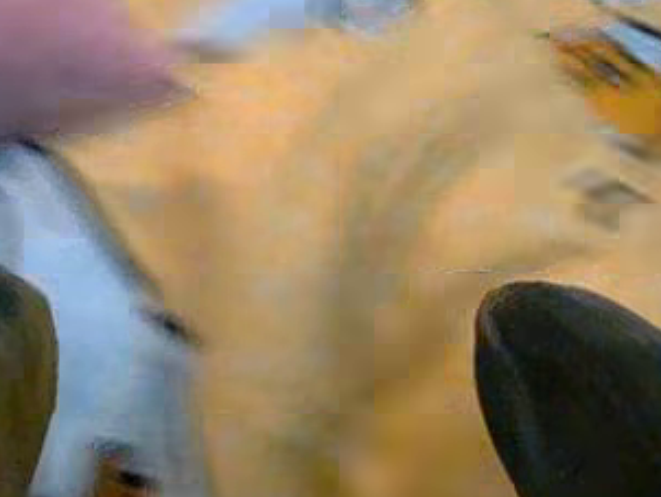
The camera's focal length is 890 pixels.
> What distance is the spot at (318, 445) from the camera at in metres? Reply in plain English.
The depth is 0.313 m.
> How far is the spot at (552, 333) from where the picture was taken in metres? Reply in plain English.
The camera is 0.093 m from the spot at (552, 333).
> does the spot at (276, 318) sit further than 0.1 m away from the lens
Yes.
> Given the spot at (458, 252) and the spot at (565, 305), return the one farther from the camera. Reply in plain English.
It would be the spot at (458, 252).
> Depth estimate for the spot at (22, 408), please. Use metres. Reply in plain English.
That's 0.085 m.
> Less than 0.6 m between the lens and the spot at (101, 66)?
Yes.
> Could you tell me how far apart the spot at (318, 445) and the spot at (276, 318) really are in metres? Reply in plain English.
0.046 m
